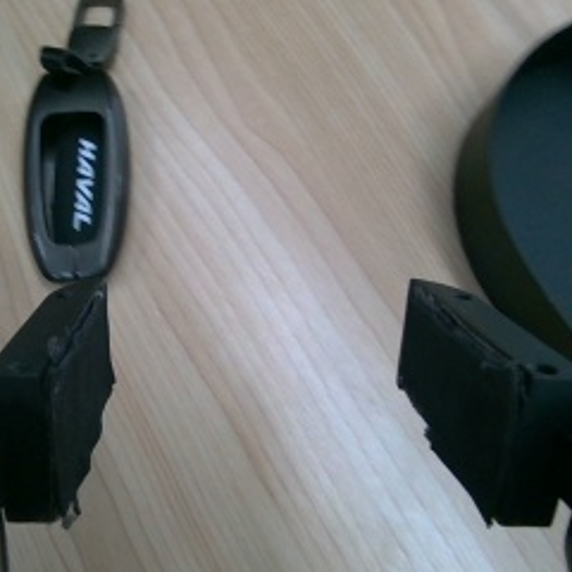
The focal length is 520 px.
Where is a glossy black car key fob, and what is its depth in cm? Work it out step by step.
Pixel: (77, 125)
Endpoints: (27, 140), (127, 140)
Apparent size = 127 − 27 = 100 px
Actual size ≈ 3.8 cm
Distance from the camera = focal length × actual size / apparent size = 520 × 3.8 / 100 = 19.8 cm
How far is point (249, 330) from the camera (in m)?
0.195
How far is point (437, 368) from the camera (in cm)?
8.4
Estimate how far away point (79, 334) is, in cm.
8.0
